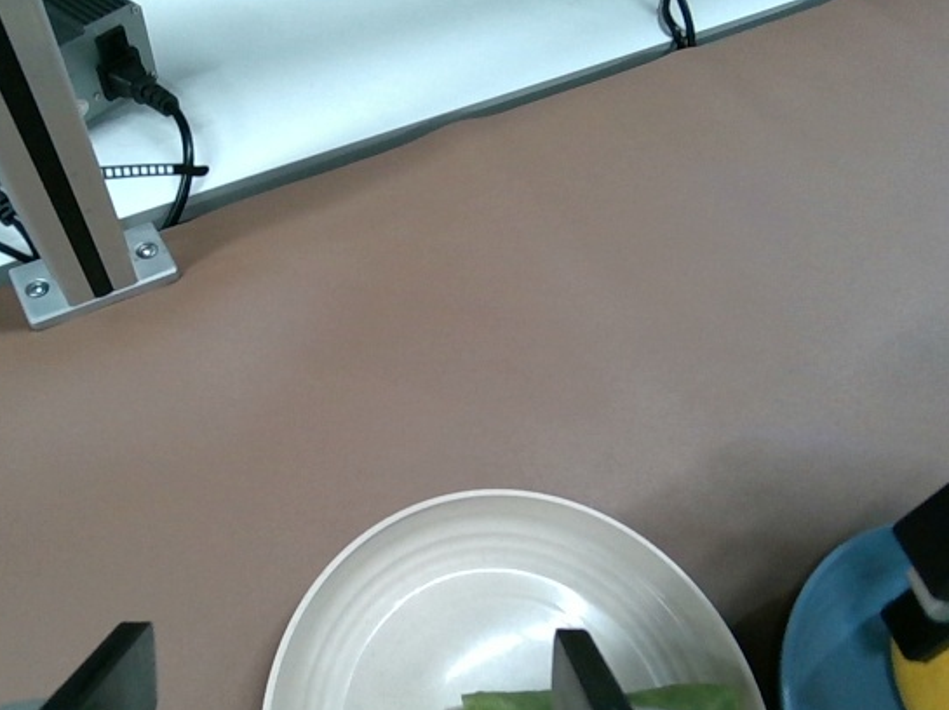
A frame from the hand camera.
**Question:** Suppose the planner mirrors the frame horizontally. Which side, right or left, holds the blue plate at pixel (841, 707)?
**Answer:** left

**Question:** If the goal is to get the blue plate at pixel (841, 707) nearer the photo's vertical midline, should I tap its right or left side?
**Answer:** right

